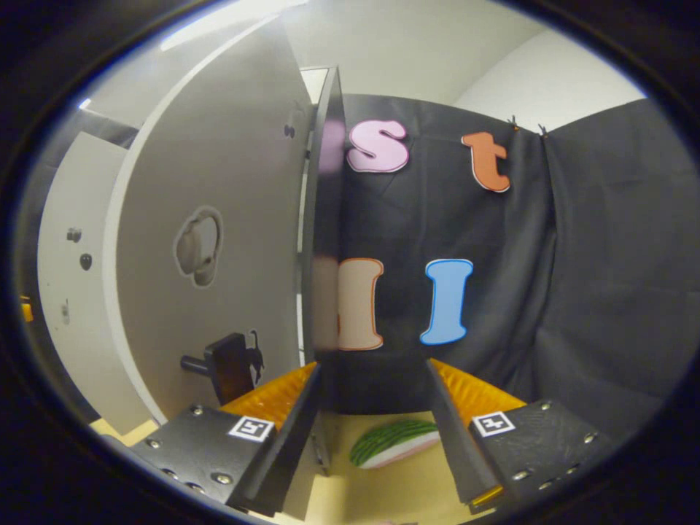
(1) How far from the watermelon-slice toy seen at (394, 442) is the spot at (260, 267) in cm?
Solution: 62
(2) In terms of distance to the camera, which is greater: the spot at (222, 412) or the watermelon-slice toy seen at (394, 442)?
Solution: watermelon-slice toy seen at (394, 442)
(3) Is the spot at (368, 124) less than 37 cm from the camera?
Solution: No
(4) Range to the spot at (324, 305) in cm?
Solution: 41
(5) Depth check: is the spot at (348, 397) in front of the spot at (260, 267) from the camera's point of view?
Solution: No
(6) Depth reading at the spot at (378, 192) in cm?
Solution: 67
(7) What depth does the camera see the spot at (409, 192) at in cm?
Solution: 66
